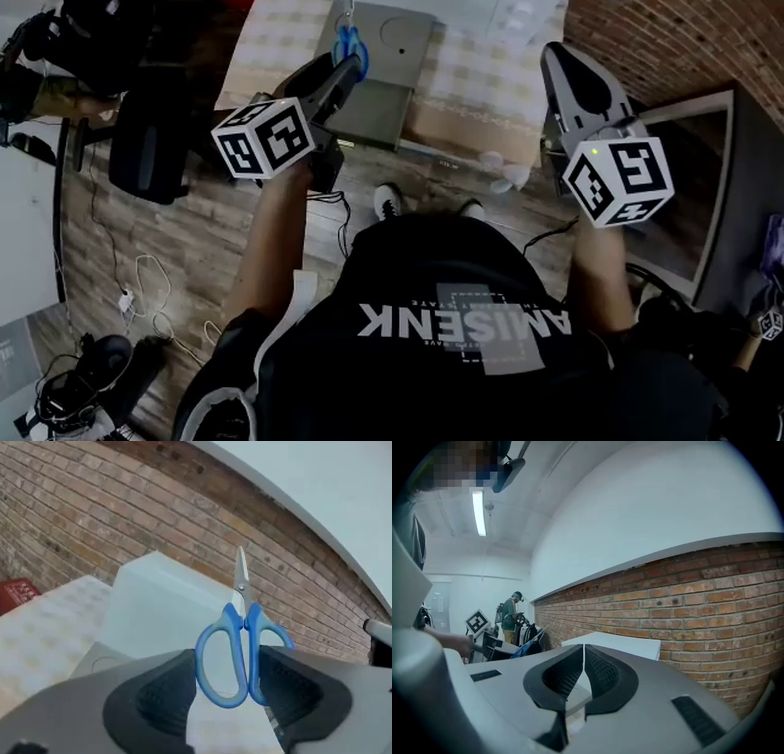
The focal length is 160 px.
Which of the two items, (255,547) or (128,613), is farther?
(255,547)

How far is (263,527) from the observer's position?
596mm

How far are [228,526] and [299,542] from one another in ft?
1.195

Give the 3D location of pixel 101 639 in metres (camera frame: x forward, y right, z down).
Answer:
(0.374, -0.234, 0.107)

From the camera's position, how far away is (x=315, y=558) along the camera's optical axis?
65.1 centimetres

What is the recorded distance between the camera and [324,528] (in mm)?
475

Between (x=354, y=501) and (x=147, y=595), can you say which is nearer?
(x=147, y=595)

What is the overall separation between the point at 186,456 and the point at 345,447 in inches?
28.77

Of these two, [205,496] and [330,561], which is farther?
[330,561]

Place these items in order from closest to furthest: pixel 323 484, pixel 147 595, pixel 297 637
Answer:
pixel 147 595 → pixel 323 484 → pixel 297 637

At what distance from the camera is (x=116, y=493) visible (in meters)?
0.543

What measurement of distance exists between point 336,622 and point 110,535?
1.384m

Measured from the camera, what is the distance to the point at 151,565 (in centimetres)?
40.3

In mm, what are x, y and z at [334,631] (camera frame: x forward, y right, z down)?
(846, 937, 276)

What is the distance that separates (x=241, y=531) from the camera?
0.604 metres

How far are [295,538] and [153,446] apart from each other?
754 millimetres

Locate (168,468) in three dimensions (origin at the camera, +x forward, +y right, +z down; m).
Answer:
(0.508, -0.130, -0.507)

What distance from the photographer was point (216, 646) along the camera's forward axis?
0.389 m

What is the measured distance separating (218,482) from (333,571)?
782 mm

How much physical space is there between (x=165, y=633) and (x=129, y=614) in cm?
9.1

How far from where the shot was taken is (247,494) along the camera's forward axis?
1.783 feet

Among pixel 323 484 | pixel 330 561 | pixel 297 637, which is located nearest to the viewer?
pixel 323 484

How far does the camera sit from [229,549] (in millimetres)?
633
